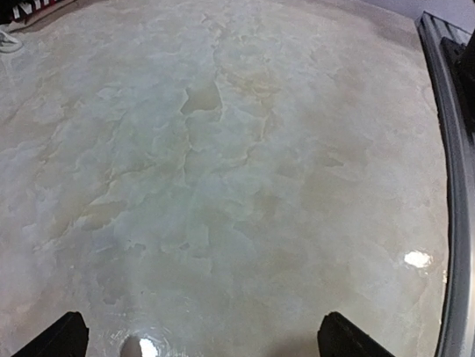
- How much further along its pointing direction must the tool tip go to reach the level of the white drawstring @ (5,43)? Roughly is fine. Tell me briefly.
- Around 12 inches to go.
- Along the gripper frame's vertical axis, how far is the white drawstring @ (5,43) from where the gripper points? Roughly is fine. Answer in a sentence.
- You need 5 inches up.
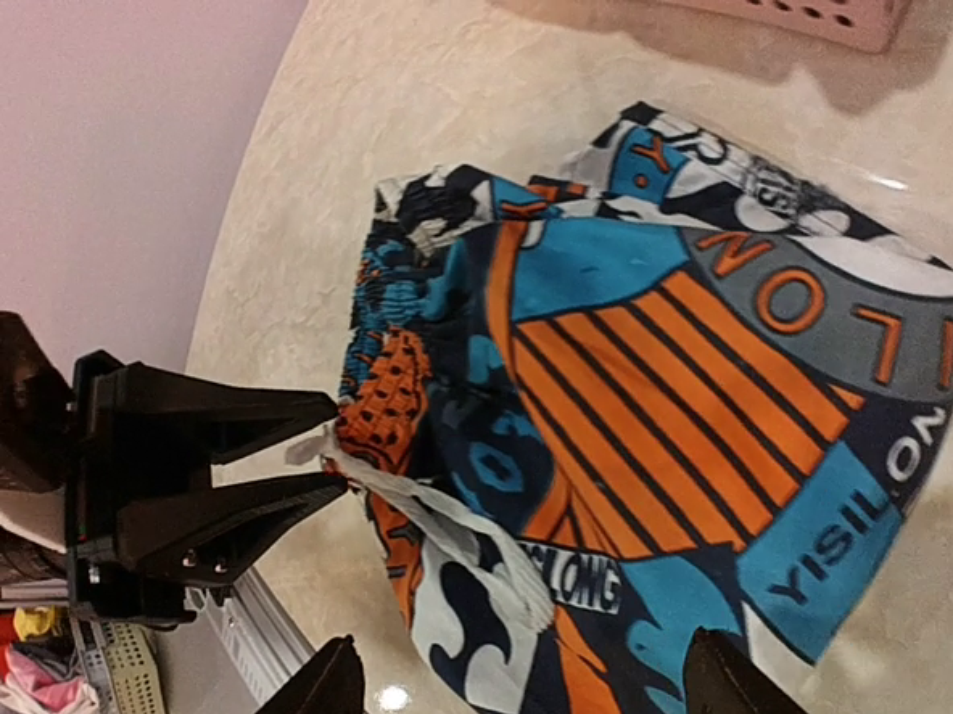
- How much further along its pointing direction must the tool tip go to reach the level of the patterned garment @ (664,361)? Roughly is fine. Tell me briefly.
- Around 3 inches to go.
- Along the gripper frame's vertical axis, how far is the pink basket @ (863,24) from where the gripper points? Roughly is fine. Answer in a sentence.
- You need 6 inches up.
